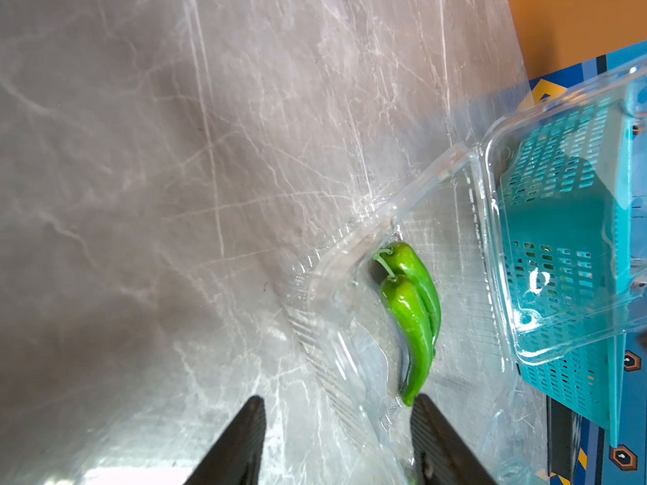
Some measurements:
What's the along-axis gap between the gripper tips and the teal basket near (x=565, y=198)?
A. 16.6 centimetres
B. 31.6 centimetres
A. 16.6 centimetres
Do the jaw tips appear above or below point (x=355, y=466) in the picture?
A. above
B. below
A. above
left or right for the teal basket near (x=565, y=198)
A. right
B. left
A. right
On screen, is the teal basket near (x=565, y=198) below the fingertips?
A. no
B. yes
A. no
